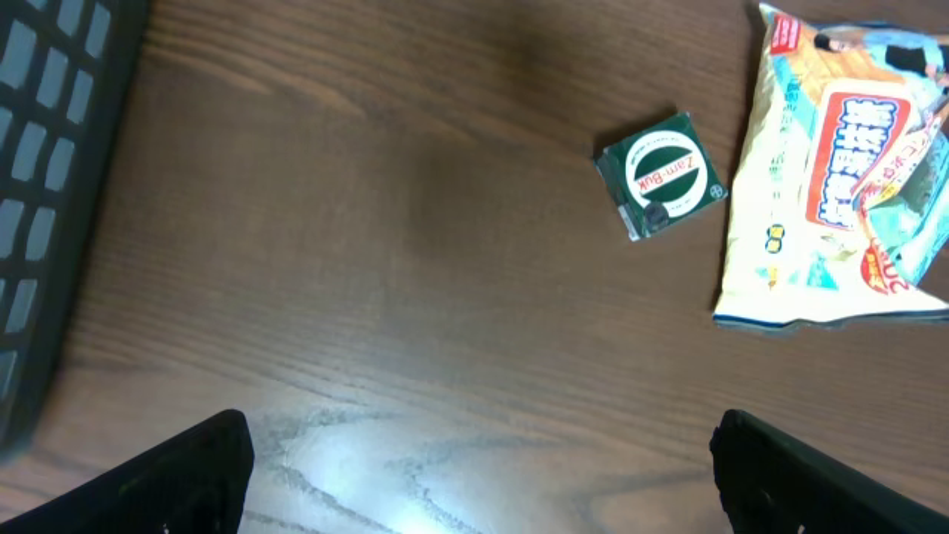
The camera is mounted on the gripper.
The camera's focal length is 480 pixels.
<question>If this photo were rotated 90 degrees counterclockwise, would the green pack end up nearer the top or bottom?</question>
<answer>top</answer>
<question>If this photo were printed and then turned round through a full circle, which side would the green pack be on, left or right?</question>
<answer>right</answer>
